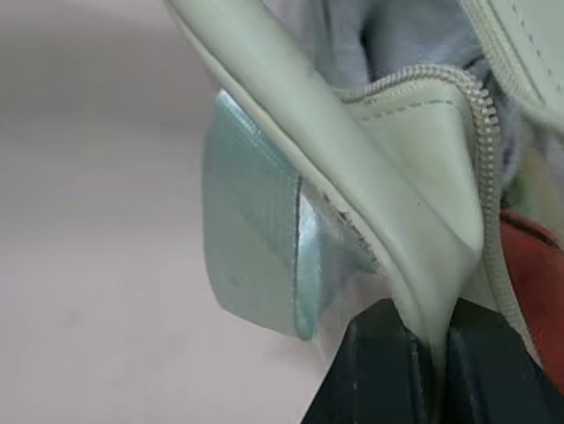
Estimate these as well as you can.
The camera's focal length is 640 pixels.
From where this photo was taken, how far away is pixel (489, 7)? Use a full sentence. Along the camera's viewing axis, pixel (489, 7) is 9.8 centimetres out.
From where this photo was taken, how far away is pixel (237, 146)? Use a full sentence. Along the camera's viewing axis, pixel (237, 146) is 11.4 centimetres out.
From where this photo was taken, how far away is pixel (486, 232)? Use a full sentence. Along the camera's viewing axis, pixel (486, 232) is 9.0 centimetres out.
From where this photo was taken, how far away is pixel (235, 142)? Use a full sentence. Along the camera's viewing axis, pixel (235, 142) is 11.4 centimetres out.
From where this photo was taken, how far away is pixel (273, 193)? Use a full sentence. Along the camera's viewing axis, pixel (273, 193) is 11.1 centimetres out.
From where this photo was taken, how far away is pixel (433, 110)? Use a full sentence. Along the camera's viewing axis, pixel (433, 110) is 9.5 centimetres out.
